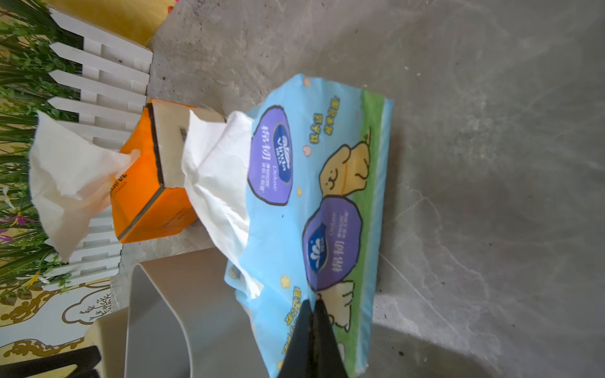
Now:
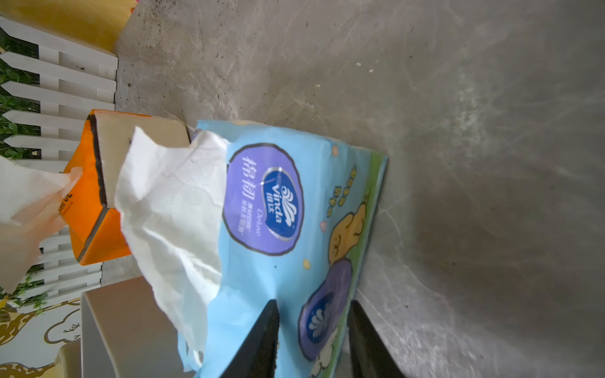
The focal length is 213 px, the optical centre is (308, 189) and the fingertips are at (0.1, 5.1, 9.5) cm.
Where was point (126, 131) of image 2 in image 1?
[177, 119]
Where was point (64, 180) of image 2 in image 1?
[126, 160]
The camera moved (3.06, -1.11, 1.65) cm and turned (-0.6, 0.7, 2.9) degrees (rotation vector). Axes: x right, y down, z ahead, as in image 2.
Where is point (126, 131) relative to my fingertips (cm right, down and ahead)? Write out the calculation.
Match in image 1: (177, 119)
Lens distortion: small
Corrected for the turn = (177, 119) rotated by (0.6, -0.7, -2.9) degrees = (169, 123)
Shift in x = 169 − 126 = 43 px
Pixels from centre = 169 − 308 = -139 px
Depth = (focal length × move right − pixels from centre × move ahead) / shift = (213 × 3.06 − (-139) × 1.65) / 43 = (651.78 − (-229.35)) / 43 = 881.13 / 43 = 20.5 cm
Right of the camera ≈ -17.6 cm
Down from the camera ≈ -5.2 cm
From the fingertips = (right, down, depth) − fingertips = (-17.6, -5.2, 20.5) − (0.1, 5.1, 9.5) = (-17.7, -10.3, 11.0) cm
Would closing now pinch that exact spot? no
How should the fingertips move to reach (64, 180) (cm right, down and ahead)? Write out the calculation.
Match in image 1: (126, 160)
Lens distortion: small
Corrected for the turn = (126, 160) rotated by (0.6, -0.7, -2.9) degrees = (120, 167)
Shift in x = 120 − 64 = 56 px
Pixels from centre = 120 − 308 = -188 px
Depth = (focal length × move right − pixels from centre × move ahead) / shift = (213 × 3.06 − (-188) × 1.65) / 56 = (651.78 − (-310.2)) / 56 = 961.98 / 56 = 17.2 cm
Right of the camera ≈ -19.8 cm
Down from the camera ≈ -0.6 cm
From the fingertips = (right, down, depth) − fingertips = (-19.8, -0.6, 17.2) − (0.1, 5.1, 9.5) = (-19.9, -5.7, 7.7) cm
Would closing now pinch that exact spot? no
